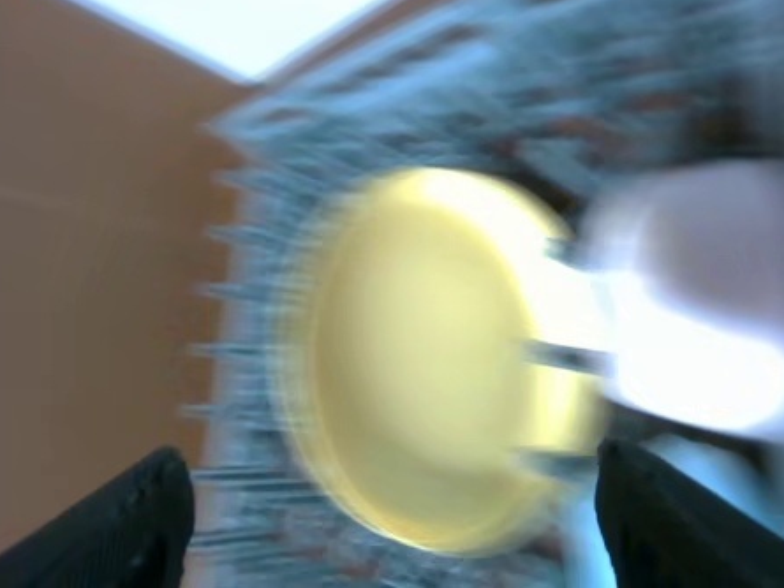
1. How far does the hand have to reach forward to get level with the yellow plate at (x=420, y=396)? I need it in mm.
About 177 mm
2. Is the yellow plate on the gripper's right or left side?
Right
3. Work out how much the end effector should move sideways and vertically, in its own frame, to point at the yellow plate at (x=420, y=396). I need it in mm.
Right: 20 mm / down: 125 mm
